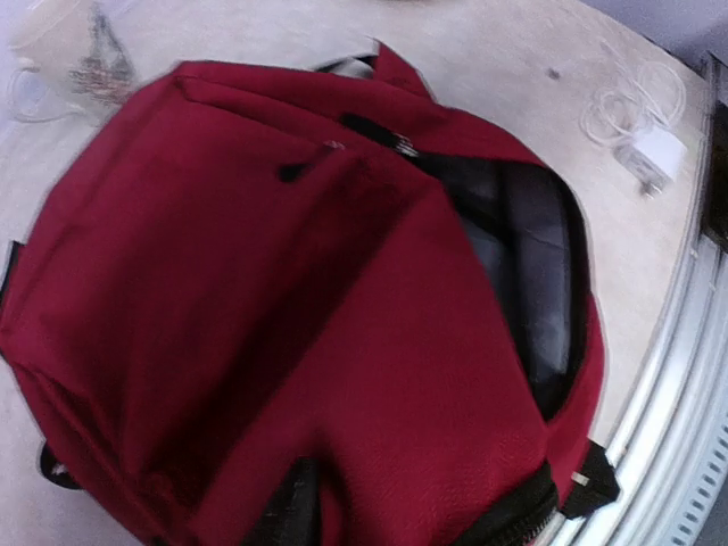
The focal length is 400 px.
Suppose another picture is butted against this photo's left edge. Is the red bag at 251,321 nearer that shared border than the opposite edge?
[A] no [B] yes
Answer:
B
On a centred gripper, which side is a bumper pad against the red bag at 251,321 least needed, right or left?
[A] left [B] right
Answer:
B
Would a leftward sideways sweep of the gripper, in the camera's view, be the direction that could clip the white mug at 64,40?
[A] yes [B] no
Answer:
A
